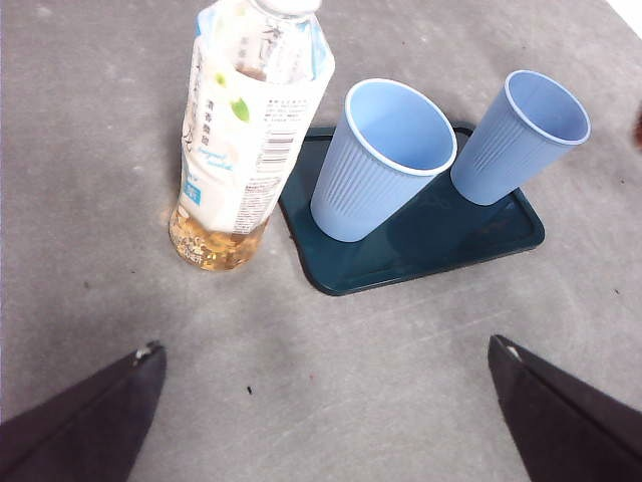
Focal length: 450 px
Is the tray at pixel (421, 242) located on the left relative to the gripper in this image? no
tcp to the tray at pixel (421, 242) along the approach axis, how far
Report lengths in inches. approx. 11.4 inches
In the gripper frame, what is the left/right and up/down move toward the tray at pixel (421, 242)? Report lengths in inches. 3.4 inches to the right, 3.1 inches down
